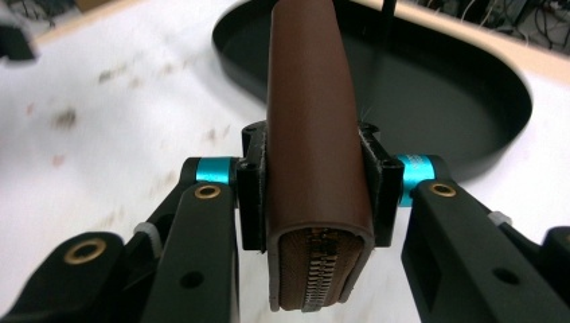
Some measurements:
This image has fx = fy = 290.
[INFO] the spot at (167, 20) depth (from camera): 0.391 m.
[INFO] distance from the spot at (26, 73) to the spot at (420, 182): 0.453 m.
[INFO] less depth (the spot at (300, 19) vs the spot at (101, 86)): The spot at (300, 19).
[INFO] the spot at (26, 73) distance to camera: 0.349 m.
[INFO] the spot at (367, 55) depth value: 0.299 m.
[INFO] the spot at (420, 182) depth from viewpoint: 0.078 m.
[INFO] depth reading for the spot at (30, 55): 0.178 m.
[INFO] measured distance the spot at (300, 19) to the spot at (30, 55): 0.172 m.
